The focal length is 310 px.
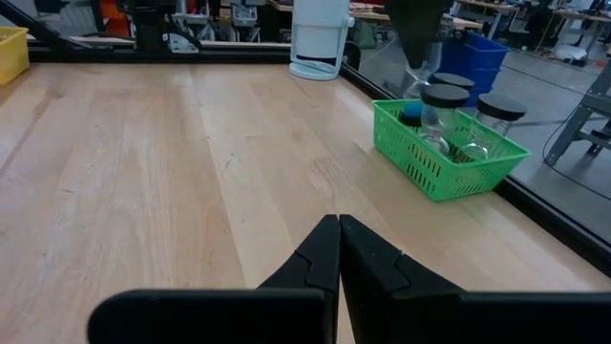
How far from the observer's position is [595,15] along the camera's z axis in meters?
4.072

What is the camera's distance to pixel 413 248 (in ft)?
0.885

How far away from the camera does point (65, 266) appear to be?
0.217 meters

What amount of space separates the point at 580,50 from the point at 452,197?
18.326 feet

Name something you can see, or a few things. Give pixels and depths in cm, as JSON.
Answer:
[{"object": "white cylinder", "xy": [320, 38], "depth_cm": 57.5}]

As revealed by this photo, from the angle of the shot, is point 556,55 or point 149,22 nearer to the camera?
point 149,22

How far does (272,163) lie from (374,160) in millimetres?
128

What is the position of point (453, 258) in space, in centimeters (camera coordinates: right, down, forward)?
(12.5, 7.3, 26.5)

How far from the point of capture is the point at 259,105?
0.482m

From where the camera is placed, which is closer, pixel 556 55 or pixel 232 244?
pixel 232 244

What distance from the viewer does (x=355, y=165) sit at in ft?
1.219

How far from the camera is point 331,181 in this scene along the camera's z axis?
34.0cm

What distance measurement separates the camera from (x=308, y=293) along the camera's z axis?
0.035 meters

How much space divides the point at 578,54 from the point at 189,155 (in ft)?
18.844

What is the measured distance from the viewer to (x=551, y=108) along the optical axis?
304.9 centimetres

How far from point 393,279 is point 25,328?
23.0cm

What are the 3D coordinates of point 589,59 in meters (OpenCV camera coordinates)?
(3.857, -1.561, 4.219)

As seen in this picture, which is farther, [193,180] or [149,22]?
[149,22]
